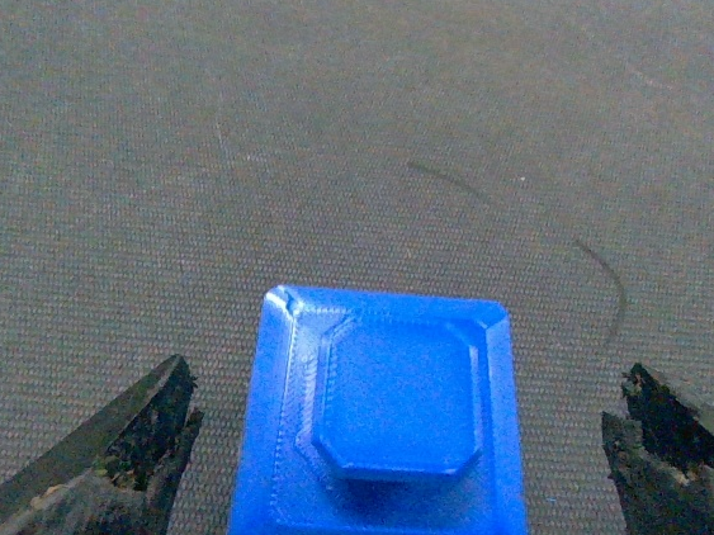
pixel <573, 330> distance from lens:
6.4 in
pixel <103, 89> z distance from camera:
8.2 in
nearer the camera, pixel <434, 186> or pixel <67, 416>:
pixel <67, 416>
